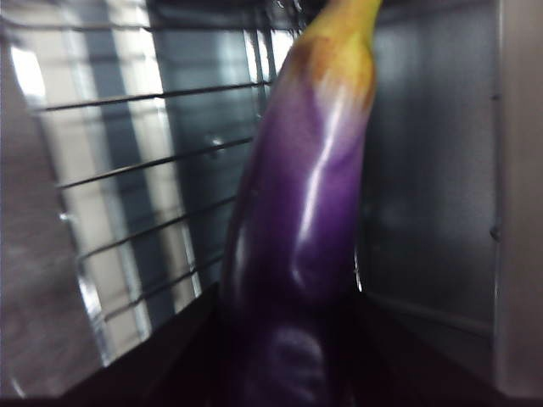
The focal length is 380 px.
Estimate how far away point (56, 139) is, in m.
0.179
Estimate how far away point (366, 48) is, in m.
0.086
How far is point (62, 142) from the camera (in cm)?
18.1
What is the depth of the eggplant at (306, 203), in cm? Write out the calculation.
Real size ~ 2.8 cm
Opposite edges: (237, 196), (356, 208)
Apparent size = sqrt((356 - 237)**2 + (208 - 196)**2) = 120 px
Depth = focal length * real size / apparent size = 380 * 2.8 / 120 = 8.9 cm
